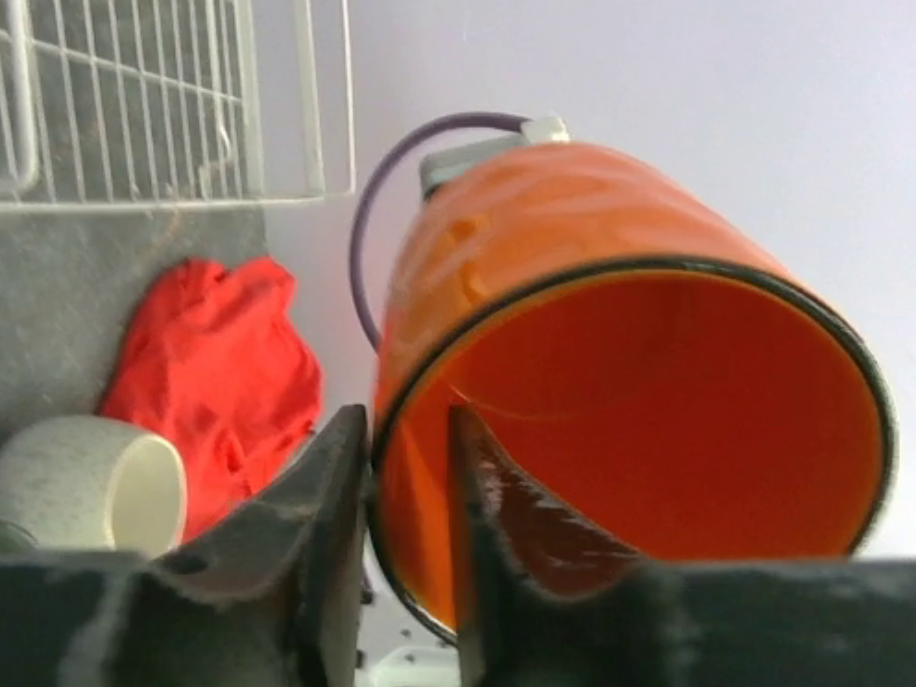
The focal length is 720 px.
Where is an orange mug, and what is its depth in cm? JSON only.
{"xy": [639, 355], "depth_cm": 17.7}
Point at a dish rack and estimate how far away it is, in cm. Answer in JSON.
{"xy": [54, 63], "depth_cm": 45.8}
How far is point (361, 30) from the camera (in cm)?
75.8
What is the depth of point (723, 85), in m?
0.705
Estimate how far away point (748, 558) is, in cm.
14.2
